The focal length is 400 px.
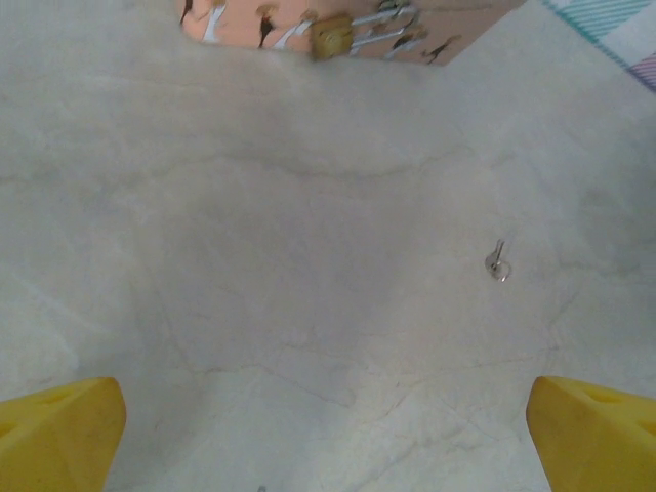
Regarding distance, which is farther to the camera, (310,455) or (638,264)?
(638,264)

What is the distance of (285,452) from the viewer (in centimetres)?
20.6

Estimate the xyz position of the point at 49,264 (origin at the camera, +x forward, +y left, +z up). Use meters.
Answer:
(0.177, 0.121, -0.008)

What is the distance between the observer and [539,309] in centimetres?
33.7

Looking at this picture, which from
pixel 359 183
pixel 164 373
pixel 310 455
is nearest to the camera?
pixel 164 373

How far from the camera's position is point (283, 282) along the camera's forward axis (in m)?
0.230

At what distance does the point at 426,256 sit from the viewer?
28.9 cm

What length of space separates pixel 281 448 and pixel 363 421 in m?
0.052

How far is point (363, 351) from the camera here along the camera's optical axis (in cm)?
24.4

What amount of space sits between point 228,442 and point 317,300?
0.088 m

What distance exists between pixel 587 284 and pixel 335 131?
11.48 inches

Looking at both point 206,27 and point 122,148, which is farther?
point 206,27

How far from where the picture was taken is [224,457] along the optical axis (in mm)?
192

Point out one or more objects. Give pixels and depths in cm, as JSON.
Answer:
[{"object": "padlock", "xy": [330, 36], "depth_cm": 25.0}]

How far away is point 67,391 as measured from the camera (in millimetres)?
82

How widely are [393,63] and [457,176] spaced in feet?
0.349

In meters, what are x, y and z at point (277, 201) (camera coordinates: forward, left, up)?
(0.241, 0.027, 0.027)

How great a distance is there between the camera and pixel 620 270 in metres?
0.421
